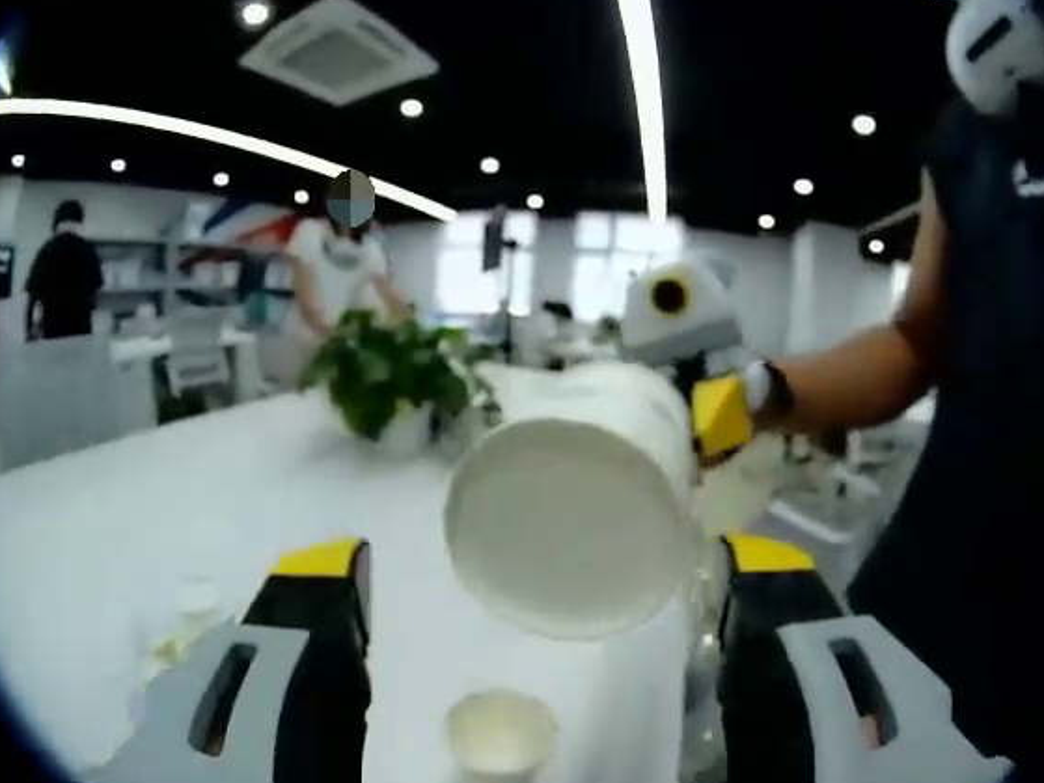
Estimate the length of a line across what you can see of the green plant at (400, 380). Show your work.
Actual size ≈ 19.9 cm
Edges: (394, 417), (411, 319)
Size in the image = √((411 − 394)² + (417 − 319)²) = 99 px
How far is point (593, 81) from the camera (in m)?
2.515
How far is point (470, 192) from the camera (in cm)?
553.5
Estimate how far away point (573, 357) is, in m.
3.449
